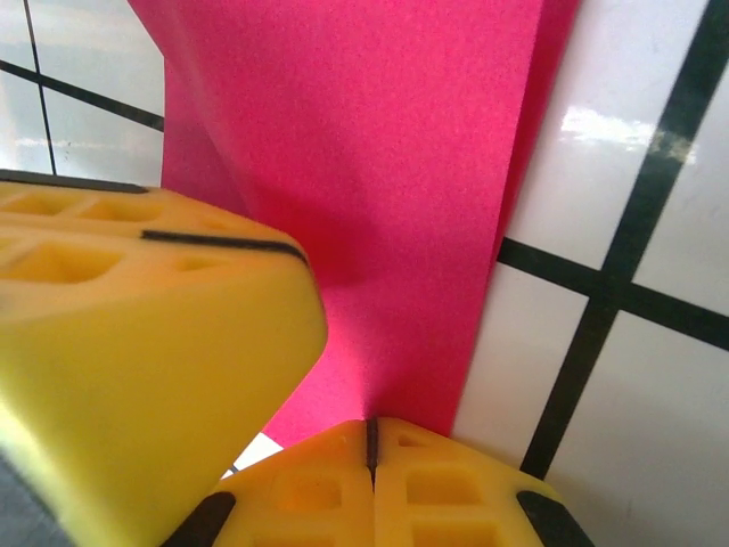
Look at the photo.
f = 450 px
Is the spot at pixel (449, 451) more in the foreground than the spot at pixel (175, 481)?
no

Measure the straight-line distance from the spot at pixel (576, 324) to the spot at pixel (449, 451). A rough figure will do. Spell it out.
one inch

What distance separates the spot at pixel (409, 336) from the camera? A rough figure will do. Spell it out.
three inches

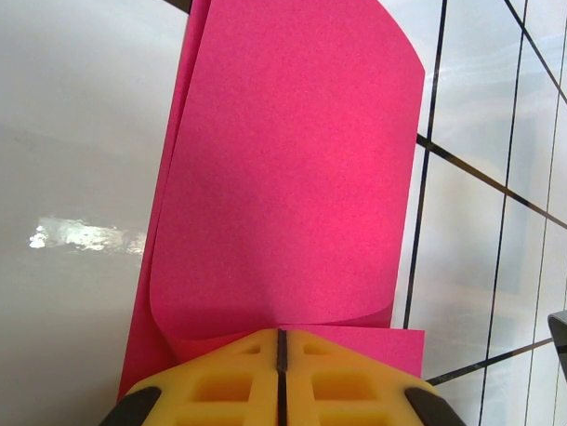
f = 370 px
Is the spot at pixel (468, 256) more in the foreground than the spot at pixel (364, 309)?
no

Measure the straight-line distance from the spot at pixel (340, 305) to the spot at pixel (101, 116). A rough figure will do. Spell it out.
three inches

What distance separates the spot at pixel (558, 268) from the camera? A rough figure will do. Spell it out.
thirteen inches

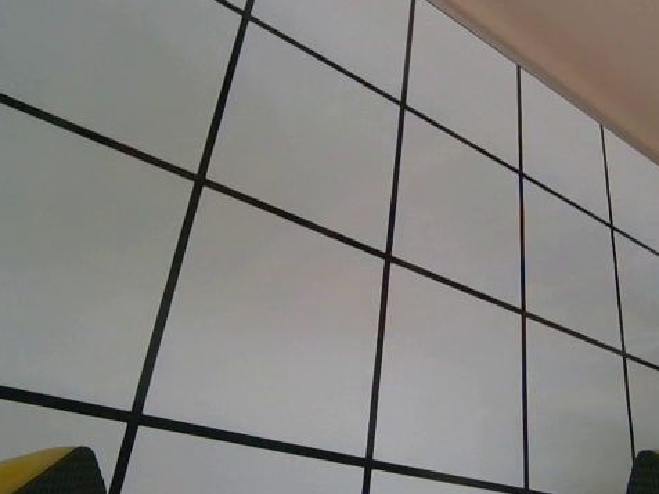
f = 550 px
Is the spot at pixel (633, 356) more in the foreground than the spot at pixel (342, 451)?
no

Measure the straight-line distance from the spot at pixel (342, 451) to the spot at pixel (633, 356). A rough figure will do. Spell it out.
ten inches

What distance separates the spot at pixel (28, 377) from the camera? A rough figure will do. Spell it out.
seven inches

